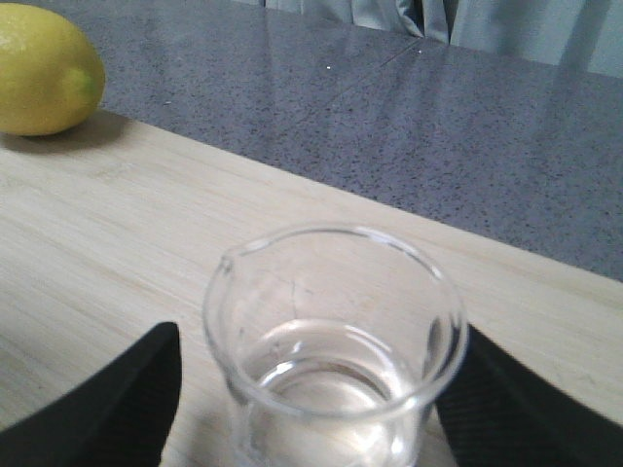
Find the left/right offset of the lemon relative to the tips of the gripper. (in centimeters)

left 12.1

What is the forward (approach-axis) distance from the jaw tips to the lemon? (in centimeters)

13.7

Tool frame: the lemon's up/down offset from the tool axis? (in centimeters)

up 5.5

